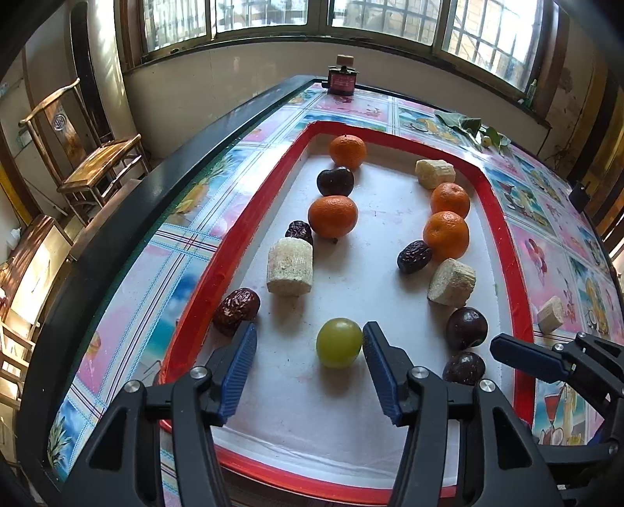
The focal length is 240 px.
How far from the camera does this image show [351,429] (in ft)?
0.332

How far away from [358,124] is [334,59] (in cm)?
93.6

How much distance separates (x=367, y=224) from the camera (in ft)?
0.590

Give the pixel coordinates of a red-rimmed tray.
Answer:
(519, 273)

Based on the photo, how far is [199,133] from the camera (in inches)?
10.39

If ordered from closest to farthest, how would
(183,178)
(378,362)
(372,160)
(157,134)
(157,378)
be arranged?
(378,362), (157,378), (183,178), (372,160), (157,134)

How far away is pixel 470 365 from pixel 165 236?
231 mm

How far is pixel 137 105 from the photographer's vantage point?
1100 mm

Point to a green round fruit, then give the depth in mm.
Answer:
[338,342], 109 mm

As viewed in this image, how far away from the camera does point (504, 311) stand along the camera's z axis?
0.449 feet

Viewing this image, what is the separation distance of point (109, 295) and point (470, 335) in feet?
0.814

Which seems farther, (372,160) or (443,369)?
(372,160)

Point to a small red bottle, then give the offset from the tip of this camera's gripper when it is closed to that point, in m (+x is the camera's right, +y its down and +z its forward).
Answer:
[342, 80], offset (0.065, -0.395, 0.239)

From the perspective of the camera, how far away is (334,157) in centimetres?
21.0

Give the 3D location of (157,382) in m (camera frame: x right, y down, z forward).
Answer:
(-0.090, 0.070, 0.109)

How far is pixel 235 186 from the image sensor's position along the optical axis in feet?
0.678

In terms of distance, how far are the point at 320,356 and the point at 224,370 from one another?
51 millimetres

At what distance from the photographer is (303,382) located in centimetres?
11.5

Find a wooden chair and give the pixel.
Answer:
(98, 156)

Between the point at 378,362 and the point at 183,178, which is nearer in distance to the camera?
the point at 378,362

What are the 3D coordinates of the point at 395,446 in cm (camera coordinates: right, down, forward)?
(4.6, 9.7, 9.5)
